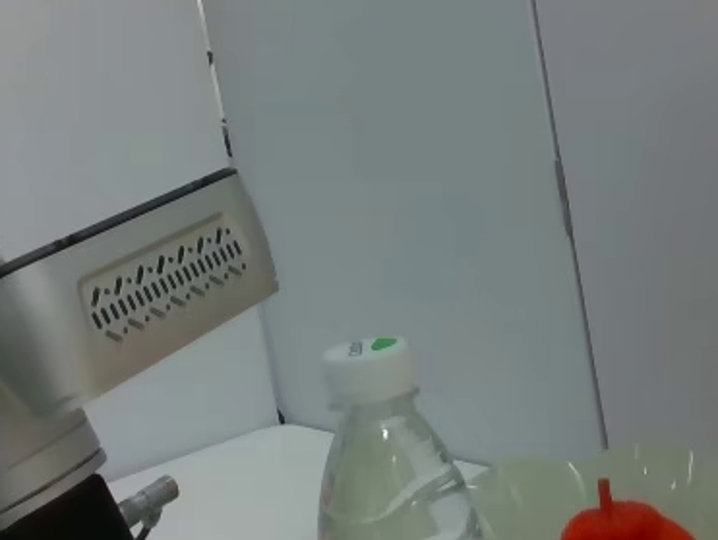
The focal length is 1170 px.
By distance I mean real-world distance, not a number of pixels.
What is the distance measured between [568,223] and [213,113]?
40.8cm

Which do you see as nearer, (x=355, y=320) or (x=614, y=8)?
(x=614, y=8)

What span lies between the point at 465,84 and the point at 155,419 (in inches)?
16.53

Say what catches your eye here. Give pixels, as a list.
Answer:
- clear bottle (403, 539)

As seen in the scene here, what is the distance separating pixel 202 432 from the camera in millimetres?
1015

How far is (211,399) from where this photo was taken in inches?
40.14

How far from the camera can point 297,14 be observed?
884mm

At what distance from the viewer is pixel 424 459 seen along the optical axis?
413 millimetres

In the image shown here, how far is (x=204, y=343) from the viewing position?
3.322 ft

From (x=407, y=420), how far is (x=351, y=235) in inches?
19.39

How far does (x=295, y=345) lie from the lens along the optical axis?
1007mm

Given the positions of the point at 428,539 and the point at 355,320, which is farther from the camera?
the point at 355,320

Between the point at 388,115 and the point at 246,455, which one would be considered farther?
the point at 246,455

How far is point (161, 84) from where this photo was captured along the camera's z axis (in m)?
0.981

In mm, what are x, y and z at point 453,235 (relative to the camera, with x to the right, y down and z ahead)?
(65, -24, 796)

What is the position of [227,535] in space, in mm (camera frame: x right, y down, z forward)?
(-87, 176, 789)

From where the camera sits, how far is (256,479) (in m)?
0.901

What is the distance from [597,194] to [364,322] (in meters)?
0.282
